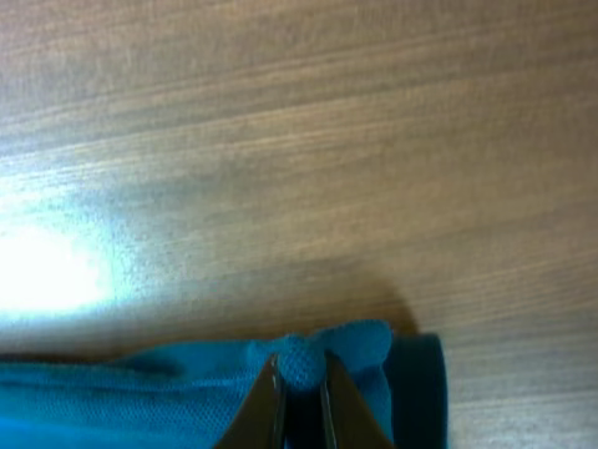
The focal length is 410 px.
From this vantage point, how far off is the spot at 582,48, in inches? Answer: approx. 8.4 inches
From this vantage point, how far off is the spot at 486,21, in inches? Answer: approx. 8.7 inches
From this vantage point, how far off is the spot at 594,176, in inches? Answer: approx. 8.2 inches
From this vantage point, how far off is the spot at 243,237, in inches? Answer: approx. 9.1 inches
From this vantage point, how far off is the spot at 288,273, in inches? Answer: approx. 8.9 inches
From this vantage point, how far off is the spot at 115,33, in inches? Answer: approx. 10.0 inches
